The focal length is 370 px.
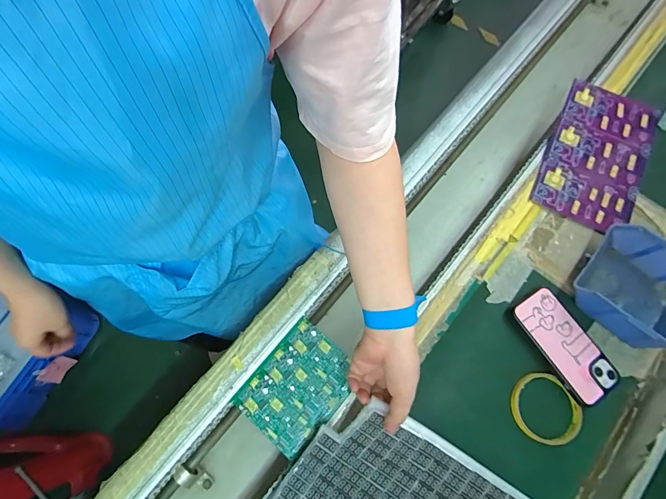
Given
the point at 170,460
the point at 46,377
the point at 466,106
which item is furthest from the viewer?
the point at 46,377

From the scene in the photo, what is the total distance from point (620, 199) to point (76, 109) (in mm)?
707

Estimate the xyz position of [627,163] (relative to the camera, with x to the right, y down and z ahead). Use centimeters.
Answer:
(45.9, -13.6, 62.9)

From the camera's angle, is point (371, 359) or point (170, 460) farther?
point (170, 460)

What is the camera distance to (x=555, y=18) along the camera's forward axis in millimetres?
741

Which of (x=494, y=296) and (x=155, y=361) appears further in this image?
(x=155, y=361)

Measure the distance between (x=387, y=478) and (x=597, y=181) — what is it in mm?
537

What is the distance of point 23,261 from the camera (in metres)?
0.417

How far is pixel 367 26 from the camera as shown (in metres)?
0.224

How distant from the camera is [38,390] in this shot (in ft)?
3.392

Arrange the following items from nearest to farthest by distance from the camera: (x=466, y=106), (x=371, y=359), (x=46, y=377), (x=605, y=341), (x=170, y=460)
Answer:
1. (x=371, y=359)
2. (x=170, y=460)
3. (x=605, y=341)
4. (x=466, y=106)
5. (x=46, y=377)

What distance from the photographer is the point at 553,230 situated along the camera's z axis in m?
0.588

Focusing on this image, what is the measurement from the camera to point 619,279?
1.860 ft

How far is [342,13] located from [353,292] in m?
0.662

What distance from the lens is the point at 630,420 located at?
0.501 metres

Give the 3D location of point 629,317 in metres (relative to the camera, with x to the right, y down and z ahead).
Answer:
(0.353, 0.081, 0.479)

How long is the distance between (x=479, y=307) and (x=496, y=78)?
414mm

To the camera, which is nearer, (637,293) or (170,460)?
(170,460)

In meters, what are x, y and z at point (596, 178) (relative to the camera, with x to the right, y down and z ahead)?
(0.406, -0.110, 0.617)

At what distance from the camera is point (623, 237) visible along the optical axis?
55.5cm

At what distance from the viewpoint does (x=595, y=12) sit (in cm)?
90.5

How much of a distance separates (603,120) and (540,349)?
16.02 inches

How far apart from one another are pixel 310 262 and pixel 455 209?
31.8cm
